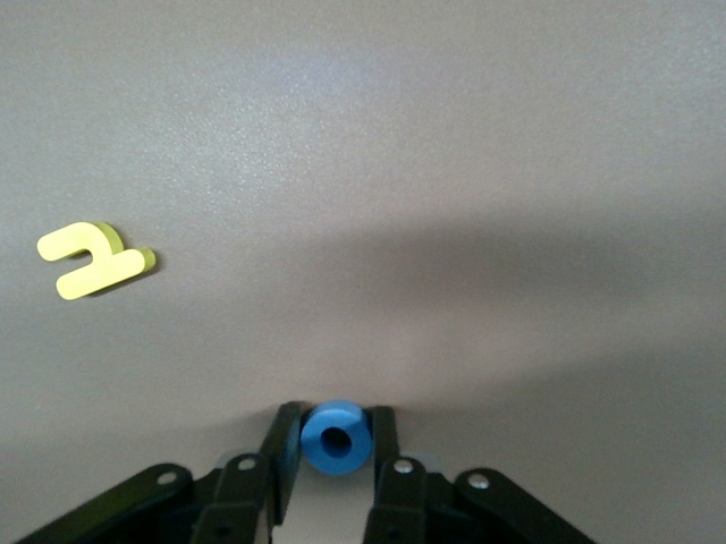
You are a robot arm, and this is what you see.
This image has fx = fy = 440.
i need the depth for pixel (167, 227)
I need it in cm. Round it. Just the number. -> 15
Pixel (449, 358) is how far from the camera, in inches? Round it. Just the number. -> 6
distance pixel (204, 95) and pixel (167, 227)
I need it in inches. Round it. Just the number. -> 2
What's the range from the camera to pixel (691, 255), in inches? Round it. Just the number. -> 5
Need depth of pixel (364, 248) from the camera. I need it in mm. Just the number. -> 147
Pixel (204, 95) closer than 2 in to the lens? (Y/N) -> N
